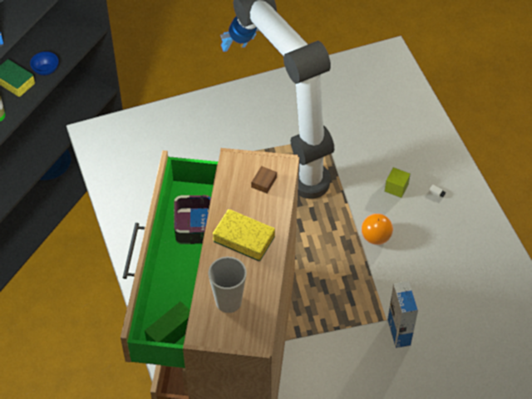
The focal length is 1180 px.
### Checking: how far is the spot at (331, 195) from my camera right now? Use a full sentence.
In this image, the depth of the spot at (331, 195) is roughly 10.5 feet.

### How far away from the viewer does the block located at (169, 326) sit? Use a full sentence.
The camera sees the block located at (169, 326) at a depth of 8.1 feet.

### I'm wondering how far the spot at (331, 195) is from the box located at (402, 314). Use a full sentence.
The Euclidean distance from the box located at (402, 314) to the spot at (331, 195) measures 1.7 feet.

### I'd like the distance from the camera to the spot at (108, 356). Use a full sentence.
Measured from the camera, the spot at (108, 356) is 12.2 feet away.

### Which object lies further away from the lens, the spot at (490, 125) or the tray located at (190, 219)? Use a full sentence.
Comparing the tray located at (190, 219) and the spot at (490, 125), the more distant object is the spot at (490, 125).

### In this image, is the spot at (244, 178) over 4 feet away from the camera?
yes

### I'd like the distance from the camera to the box located at (402, 314). Use a full sentence.
In this image, the depth of the box located at (402, 314) is roughly 9.1 feet.

### What's the distance to the spot at (291, 70) from the camera position? Use a full sentence.
From the lens, the spot at (291, 70) is about 9.4 feet away.

